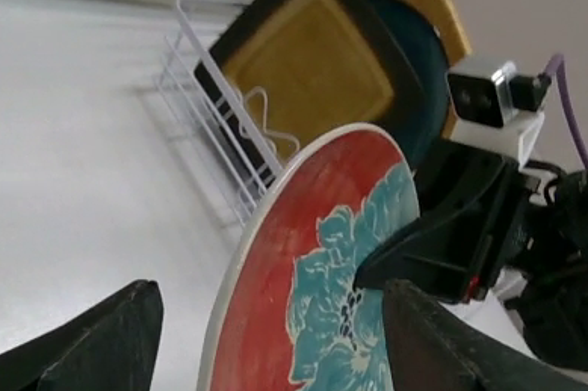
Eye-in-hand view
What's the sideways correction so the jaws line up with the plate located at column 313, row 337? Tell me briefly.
Close to 1.7 cm right.
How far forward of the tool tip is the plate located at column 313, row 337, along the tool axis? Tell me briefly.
Something like 6.4 cm.
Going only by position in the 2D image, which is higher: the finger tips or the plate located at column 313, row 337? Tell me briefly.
The finger tips are higher in the 2D image.
